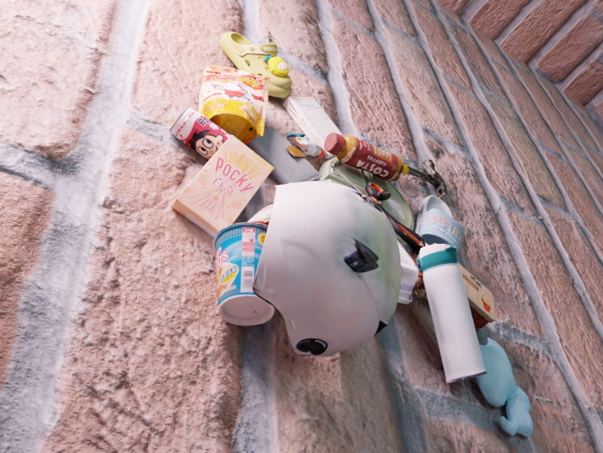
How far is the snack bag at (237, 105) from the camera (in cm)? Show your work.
Edges: (241, 70), (242, 142)
True span ≈ 12.7 cm
Apparent span = √((242 - 241)² + (142 - 70)²) = 72 px
Focal length ≈ 650 px
Distance from the camera = focal length · true span / apparent span = 650 · 12.7 / 72 = 114.7 cm
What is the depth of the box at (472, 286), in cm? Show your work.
Edges: (418, 279), (493, 320)
True span ≈ 15.7 cm
Apparent span = √((493 - 418)² + (320 - 279)²) = 85 px
Distance from the camera = focal length · true span / apparent span = 650 · 15.7 / 85 = 120.1 cm
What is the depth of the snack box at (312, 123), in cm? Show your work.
Edges: (285, 99), (323, 149)
True span ≈ 13.1 cm
Apparent span = √((323 - 285)² + (149 - 99)²) = 63 px
Distance from the camera = focal length · true span / apparent span = 650 · 13.1 / 63 = 135.2 cm
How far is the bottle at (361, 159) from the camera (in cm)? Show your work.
Edges: (325, 137), (407, 172)
True span ≈ 17.7 cm
Apparent span = √((407 - 325)² + (172 - 137)²) = 89 px
Distance from the camera = focal length · true span / apparent span = 650 · 17.7 / 89 = 129.3 cm
